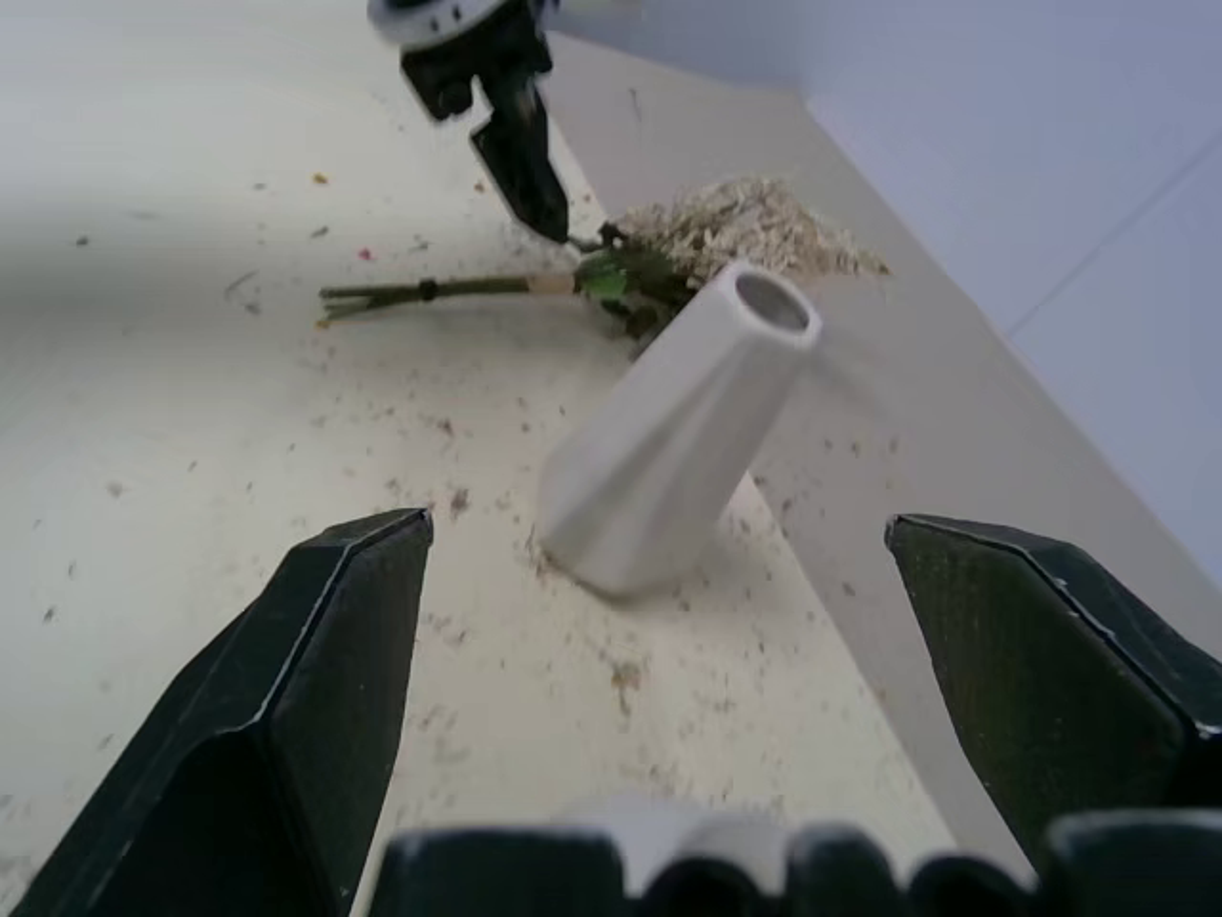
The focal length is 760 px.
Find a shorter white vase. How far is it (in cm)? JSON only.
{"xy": [634, 491], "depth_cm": 28.4}
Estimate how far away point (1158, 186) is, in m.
0.575
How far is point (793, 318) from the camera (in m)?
0.260
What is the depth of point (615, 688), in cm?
29.8
